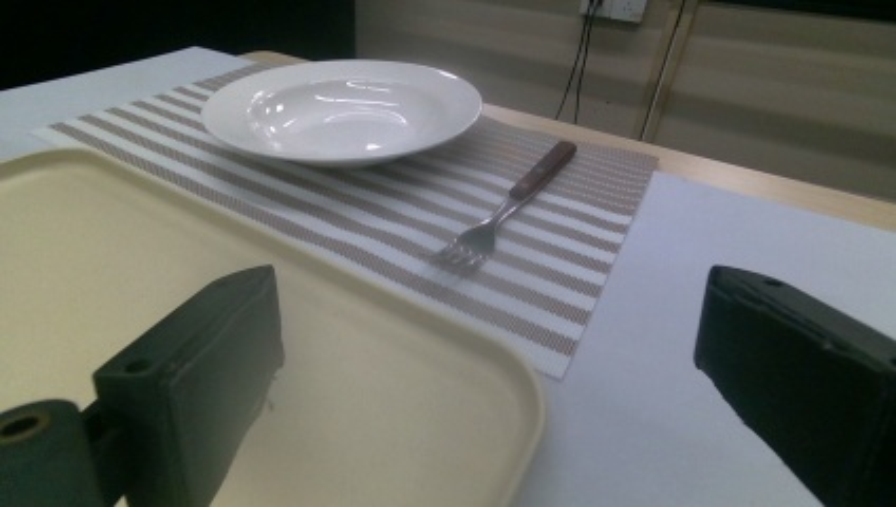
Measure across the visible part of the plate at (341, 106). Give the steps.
Actual size ~ 20.2 cm
Opposite edges: (201, 113), (480, 113)
Size in the image = 480 - 201 = 279 px
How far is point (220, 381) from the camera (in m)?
0.068
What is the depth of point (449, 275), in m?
0.249
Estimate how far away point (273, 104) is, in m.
0.384
